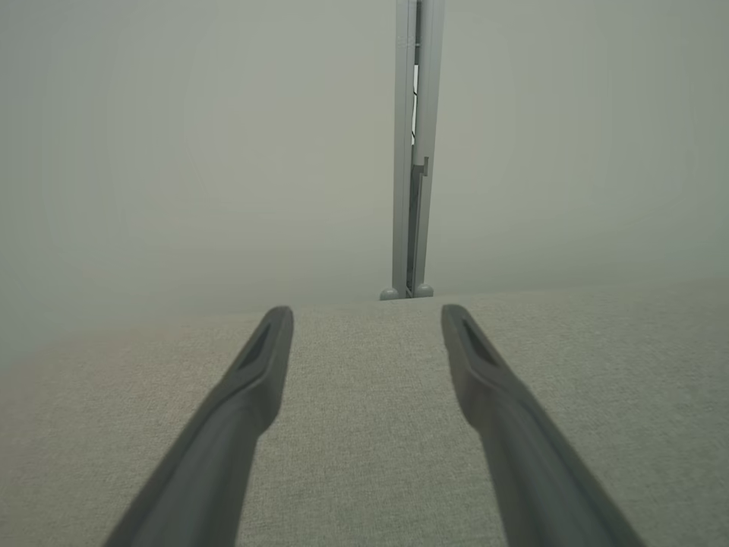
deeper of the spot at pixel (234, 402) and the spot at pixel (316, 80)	spot at pixel (316, 80)
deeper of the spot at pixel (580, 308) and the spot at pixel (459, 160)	spot at pixel (459, 160)
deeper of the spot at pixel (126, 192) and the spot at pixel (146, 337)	spot at pixel (126, 192)
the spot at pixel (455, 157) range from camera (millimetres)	697
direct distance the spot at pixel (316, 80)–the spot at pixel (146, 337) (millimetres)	468
